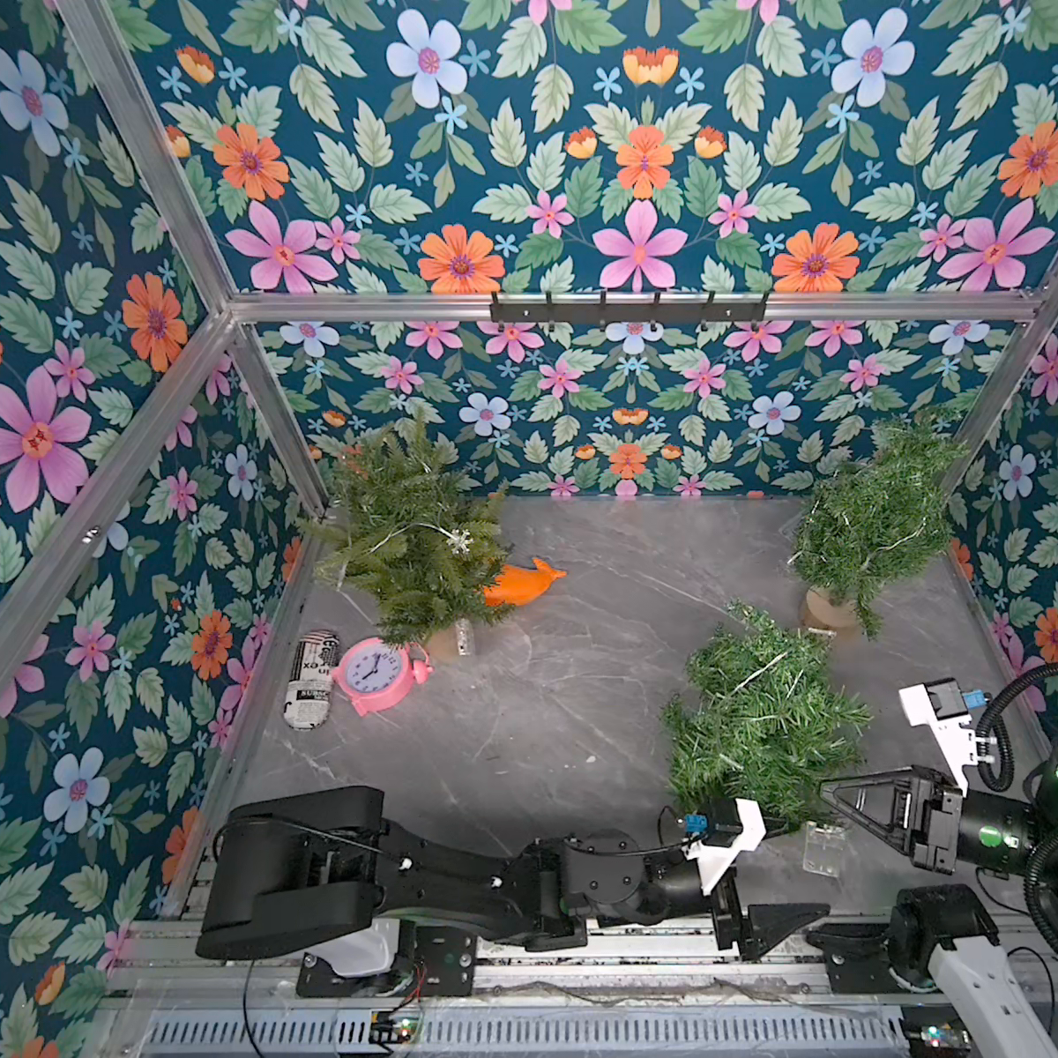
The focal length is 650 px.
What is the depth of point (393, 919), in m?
0.466
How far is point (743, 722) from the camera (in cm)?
61.9
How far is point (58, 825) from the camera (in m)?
0.686
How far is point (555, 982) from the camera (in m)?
0.744
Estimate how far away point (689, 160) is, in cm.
80.8
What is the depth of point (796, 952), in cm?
76.4
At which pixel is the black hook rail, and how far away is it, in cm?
(500, 312), 93.4 cm
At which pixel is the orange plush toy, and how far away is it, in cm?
(516, 584), 106.0 cm
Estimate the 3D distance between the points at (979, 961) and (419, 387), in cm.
104.9
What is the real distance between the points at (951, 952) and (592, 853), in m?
0.388
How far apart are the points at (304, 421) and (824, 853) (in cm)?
105.8
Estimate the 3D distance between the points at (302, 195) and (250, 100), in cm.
10.7
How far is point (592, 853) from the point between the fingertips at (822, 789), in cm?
20.7
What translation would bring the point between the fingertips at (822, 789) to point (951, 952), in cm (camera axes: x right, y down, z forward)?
15.0, 18.3, 6.7
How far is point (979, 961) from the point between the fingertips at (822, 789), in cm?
25.9
